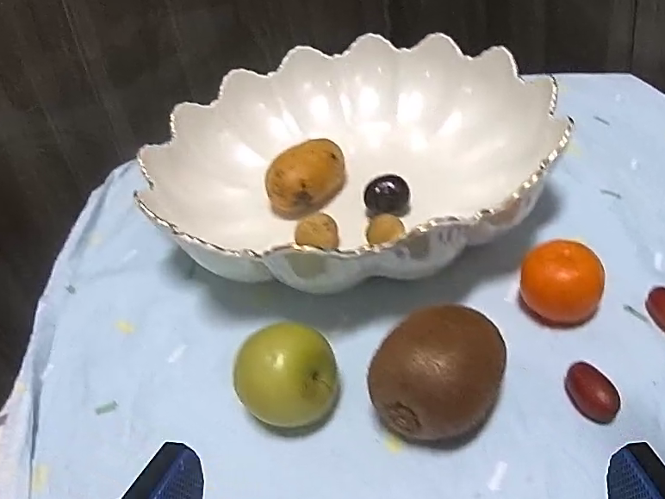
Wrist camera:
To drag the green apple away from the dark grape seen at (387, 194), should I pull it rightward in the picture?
no

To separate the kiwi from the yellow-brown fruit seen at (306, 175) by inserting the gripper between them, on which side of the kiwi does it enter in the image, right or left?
left

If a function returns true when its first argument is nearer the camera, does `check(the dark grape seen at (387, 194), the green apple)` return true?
no

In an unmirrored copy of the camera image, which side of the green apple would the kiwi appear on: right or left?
right

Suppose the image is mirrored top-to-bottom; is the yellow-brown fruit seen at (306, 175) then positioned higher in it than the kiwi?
no

